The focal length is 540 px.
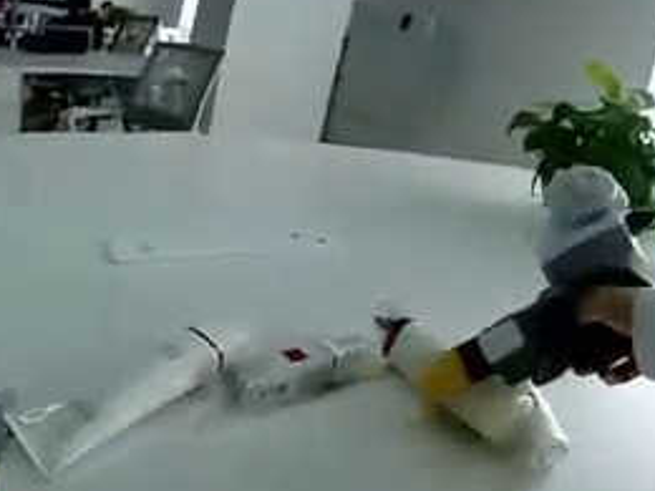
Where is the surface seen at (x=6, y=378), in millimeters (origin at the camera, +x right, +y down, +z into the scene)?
(-231, 88, 320)

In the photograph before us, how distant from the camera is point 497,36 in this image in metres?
2.985

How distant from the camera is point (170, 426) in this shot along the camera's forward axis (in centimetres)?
32.0

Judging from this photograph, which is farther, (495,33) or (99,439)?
(495,33)

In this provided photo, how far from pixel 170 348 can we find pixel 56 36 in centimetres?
347.2

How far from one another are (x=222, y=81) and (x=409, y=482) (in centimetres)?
289.0

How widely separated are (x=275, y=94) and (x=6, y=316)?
2.894 m

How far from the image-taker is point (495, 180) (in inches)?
54.86

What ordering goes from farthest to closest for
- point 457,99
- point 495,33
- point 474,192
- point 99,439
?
point 457,99 → point 495,33 → point 474,192 → point 99,439

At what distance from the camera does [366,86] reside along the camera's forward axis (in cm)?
376.0

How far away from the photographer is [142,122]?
2.198m

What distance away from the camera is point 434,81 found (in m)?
3.428

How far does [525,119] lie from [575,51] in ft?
6.468

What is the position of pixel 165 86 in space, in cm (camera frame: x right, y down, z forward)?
(-71.9, -69.9, 219.4)

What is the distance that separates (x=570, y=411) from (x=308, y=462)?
24.9cm

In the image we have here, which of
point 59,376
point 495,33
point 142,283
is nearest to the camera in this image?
point 59,376

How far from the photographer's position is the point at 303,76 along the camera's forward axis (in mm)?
3147

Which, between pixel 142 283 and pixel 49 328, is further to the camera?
pixel 142 283

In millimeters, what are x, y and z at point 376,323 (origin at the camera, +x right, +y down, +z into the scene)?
(43, 68, 462)

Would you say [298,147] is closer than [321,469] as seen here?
No

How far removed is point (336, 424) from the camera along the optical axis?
0.357m

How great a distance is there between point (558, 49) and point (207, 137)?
232.3cm

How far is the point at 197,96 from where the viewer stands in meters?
2.118
